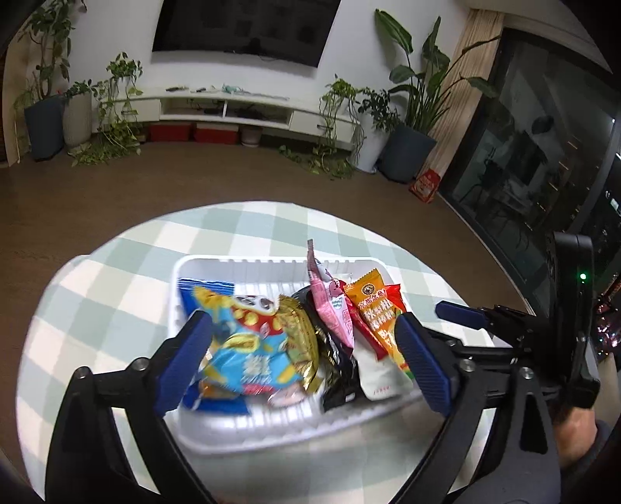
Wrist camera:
| the checked round table located at 233,221 depth (from camera) | 14 inches |
| the white tray located at 272,268 depth (from camera) | 11 inches |
